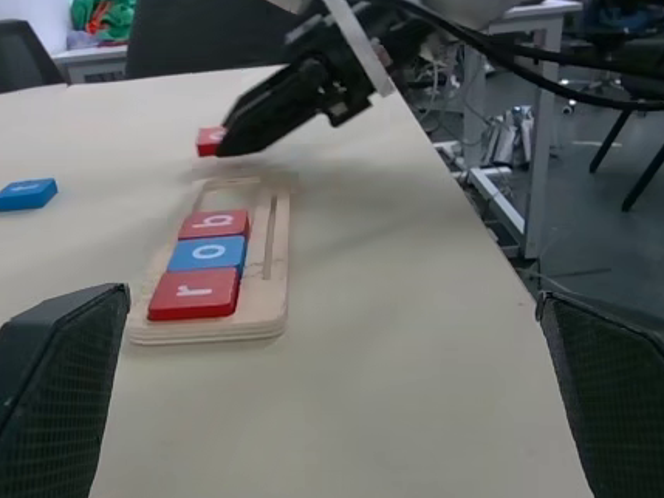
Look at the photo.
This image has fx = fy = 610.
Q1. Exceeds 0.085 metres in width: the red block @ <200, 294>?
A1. No.

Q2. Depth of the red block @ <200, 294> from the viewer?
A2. 240 millimetres or so.

